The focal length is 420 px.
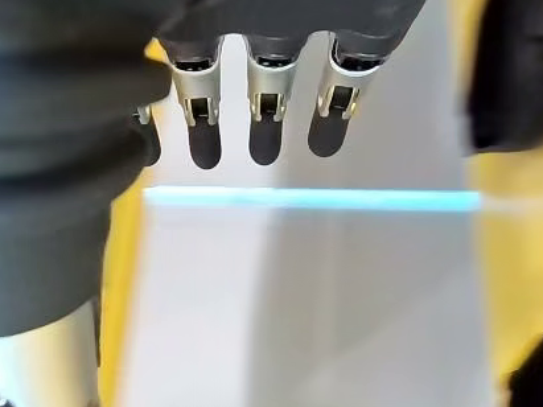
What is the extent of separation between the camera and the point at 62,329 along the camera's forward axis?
0.292 feet

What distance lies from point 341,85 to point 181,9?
0.103 m

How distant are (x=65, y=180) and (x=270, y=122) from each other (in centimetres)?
13.1

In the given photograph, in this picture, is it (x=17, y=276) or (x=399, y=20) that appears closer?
(x=17, y=276)

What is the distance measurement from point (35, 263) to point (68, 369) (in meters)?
0.035

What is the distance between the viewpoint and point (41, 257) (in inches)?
2.95

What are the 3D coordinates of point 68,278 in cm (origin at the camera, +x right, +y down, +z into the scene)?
(-4.2, 1.5, 8.3)

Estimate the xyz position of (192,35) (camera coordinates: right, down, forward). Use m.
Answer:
(-0.020, -0.042, 0.107)

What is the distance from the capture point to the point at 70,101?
60 millimetres

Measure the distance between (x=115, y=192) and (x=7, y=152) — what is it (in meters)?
0.020

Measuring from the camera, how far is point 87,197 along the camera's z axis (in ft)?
0.237

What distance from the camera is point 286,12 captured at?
9.6cm

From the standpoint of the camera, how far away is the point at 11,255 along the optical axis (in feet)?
0.235

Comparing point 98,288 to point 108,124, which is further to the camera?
point 98,288

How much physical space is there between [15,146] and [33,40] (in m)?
0.016

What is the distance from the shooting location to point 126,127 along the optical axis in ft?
0.251

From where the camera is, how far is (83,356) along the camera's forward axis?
0.099 m

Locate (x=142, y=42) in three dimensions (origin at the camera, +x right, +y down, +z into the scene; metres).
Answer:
(-0.020, -0.025, 0.066)

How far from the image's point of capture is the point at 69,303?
8.7 centimetres

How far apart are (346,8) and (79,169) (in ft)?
0.217
